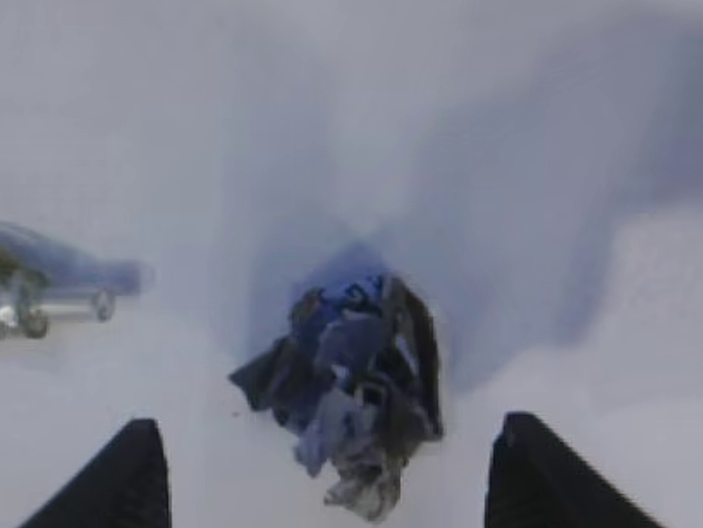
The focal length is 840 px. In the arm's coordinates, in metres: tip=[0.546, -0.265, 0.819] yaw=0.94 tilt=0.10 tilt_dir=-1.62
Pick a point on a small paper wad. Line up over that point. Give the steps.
Small paper wad: at (348, 389)
Where the gripper would land: (321, 440)
Error right in the picture ≈ 0.004 m
Error up in the picture ≈ 0.007 m
Picture right, in the arm's axes = (cos(yaw), sin(yaw)) = (cos(0.94), sin(0.94)) = (0.590, 0.808)
Picture up, in the arm's axes = (-sin(yaw), cos(yaw)) = (-0.808, 0.590)
Move = error right × picture right + error up × picture up = 0.004 × (0.590, 0.808) + 0.007 × (-0.808, 0.590) = (-0.003, 0.007) m
Target = tip + move = (0.546, -0.265) + (-0.003, 0.007) = (0.543, -0.258) m
Distance to move = √((-0.003)² + 0.007²) = 0.008 m
Lined up before the move (within 0.02 m)? 0.008 < 0.02, so yes
